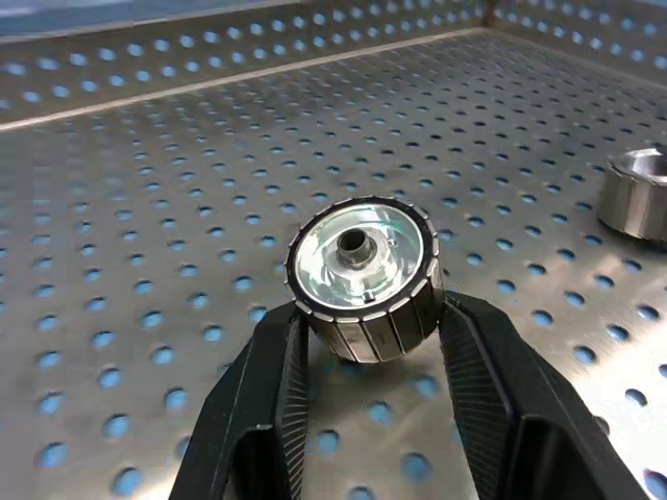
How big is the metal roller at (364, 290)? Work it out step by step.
Physical size ≈ 4.1 cm
Edges: (354, 198), (372, 363)
Size in pixels = √((372 - 354)² + (363 - 198)²) = 166 px
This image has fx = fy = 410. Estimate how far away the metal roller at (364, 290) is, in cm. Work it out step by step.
Depth = focal length × physical size / size in pixels = 410 × 4.1 / 166 = 10.1 cm
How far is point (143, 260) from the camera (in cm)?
14.6
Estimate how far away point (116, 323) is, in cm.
12.7
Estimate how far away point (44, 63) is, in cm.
22.0
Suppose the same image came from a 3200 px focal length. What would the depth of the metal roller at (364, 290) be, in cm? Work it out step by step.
Depth = focal length × physical size / size in pixels = 3200 × 4.1 / 166 = 79.0 cm
